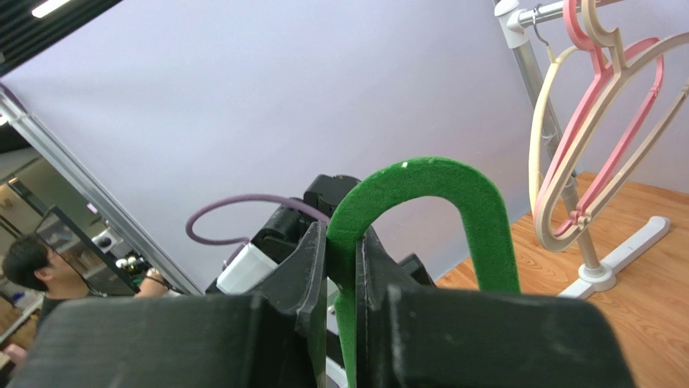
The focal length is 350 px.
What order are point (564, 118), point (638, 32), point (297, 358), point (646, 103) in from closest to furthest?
point (297, 358)
point (646, 103)
point (638, 32)
point (564, 118)

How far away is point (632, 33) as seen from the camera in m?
0.648

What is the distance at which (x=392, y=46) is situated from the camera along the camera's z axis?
81.1 centimetres

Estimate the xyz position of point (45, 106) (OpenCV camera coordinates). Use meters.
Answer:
(-0.571, -0.166, 0.666)

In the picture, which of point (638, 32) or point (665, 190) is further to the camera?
point (665, 190)

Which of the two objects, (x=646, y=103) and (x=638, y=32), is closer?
(x=646, y=103)

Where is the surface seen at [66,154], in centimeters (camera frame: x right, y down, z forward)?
(-54.8, -7.7, 68.7)

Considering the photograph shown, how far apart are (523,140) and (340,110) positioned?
0.535m

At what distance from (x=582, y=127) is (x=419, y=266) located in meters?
0.240

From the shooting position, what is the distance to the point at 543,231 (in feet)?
1.179

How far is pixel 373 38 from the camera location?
79.4 centimetres

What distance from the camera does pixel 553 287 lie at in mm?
735

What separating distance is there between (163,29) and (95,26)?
0.118 m

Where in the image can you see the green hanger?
[421,182]

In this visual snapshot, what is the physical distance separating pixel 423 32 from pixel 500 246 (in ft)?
2.683

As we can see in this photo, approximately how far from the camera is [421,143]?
0.892 meters

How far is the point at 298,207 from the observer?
1.411ft

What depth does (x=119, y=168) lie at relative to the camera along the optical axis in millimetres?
732
